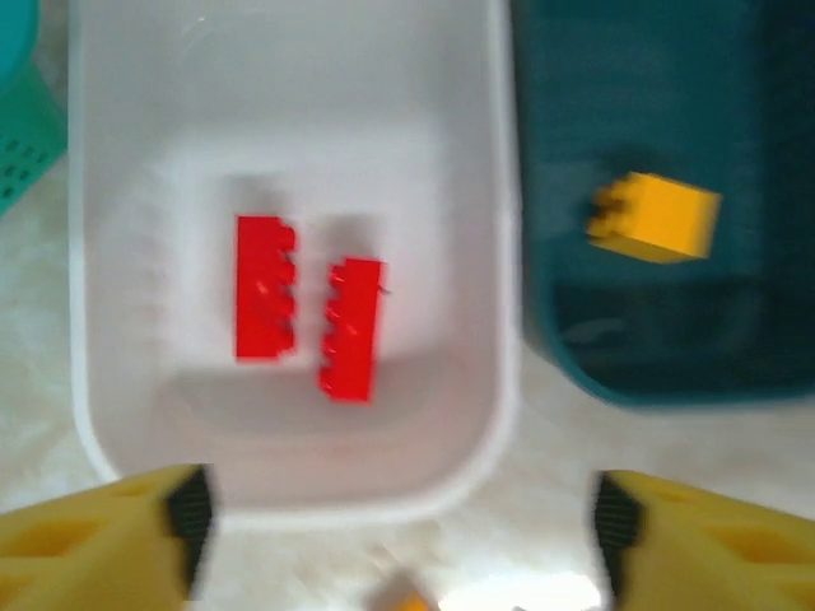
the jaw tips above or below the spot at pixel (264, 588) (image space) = above
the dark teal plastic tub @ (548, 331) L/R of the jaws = right
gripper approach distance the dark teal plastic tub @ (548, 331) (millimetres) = 104
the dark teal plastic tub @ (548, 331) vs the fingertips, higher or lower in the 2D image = higher
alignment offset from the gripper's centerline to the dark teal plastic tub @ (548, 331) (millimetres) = right: 57, down: 22
